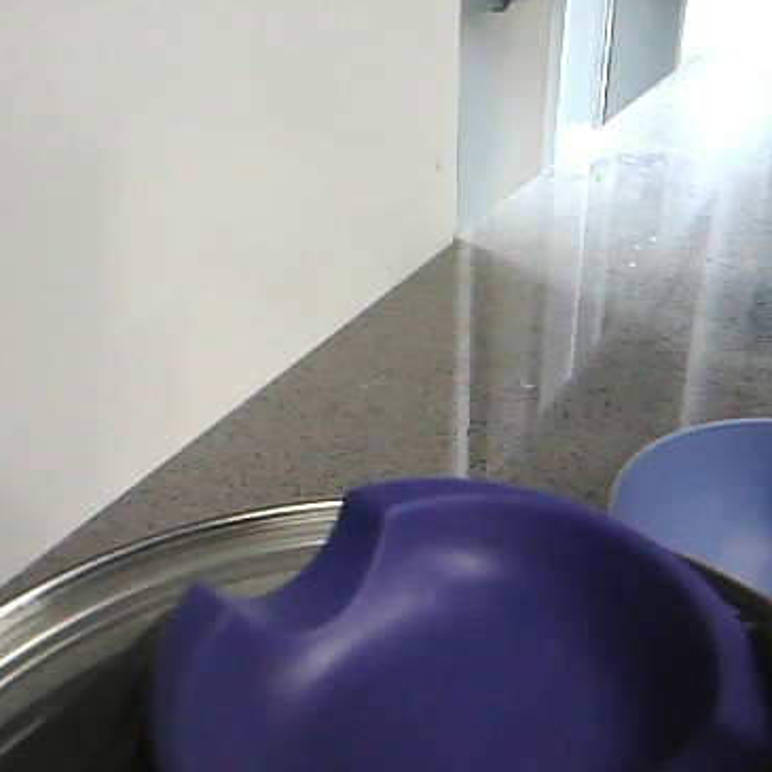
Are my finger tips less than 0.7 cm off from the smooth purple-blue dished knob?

No

